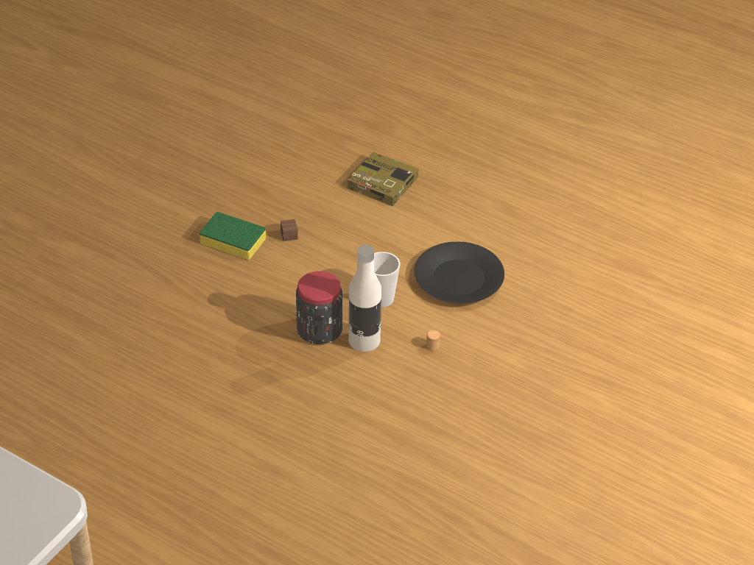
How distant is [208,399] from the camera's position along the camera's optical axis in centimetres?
308.9

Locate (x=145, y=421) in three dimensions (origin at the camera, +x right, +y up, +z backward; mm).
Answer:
(-418, -252, -3047)

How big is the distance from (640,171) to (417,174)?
1.559 feet

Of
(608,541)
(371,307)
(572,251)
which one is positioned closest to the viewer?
(608,541)

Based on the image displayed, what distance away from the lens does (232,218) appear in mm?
3403

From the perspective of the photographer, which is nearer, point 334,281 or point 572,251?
point 334,281

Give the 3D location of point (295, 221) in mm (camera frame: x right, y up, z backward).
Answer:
(-164, 122, -3401)

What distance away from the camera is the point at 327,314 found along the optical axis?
10.289 feet

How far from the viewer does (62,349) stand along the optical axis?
125.02 inches

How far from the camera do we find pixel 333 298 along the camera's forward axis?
3.124 m

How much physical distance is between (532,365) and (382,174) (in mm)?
592

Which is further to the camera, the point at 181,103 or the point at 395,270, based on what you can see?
the point at 181,103

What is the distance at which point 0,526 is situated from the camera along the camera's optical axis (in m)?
2.295

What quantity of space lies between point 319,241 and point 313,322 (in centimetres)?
29.9

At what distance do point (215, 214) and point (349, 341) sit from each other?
16.93 inches

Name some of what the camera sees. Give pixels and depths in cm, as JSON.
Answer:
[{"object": "plate", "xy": [459, 272], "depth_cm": 333.7}, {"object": "block", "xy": [289, 229], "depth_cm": 338.3}]

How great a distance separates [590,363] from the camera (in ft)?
10.398

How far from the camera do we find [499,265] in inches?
131.32
